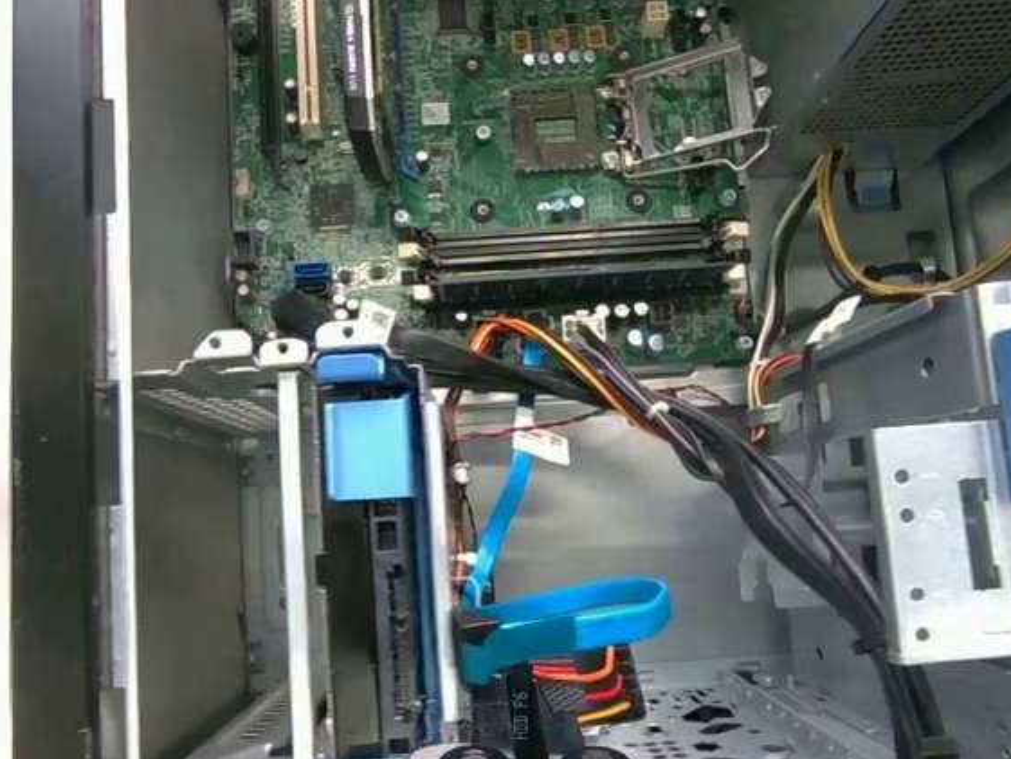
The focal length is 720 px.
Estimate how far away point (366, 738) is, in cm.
19.0
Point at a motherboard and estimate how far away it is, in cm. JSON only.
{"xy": [455, 159], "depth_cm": 35.1}
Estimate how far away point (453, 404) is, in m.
0.285
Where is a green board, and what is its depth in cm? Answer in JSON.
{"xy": [510, 136], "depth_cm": 35.1}
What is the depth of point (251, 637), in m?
0.344
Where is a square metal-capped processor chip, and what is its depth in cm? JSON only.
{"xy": [555, 123], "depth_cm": 35.0}
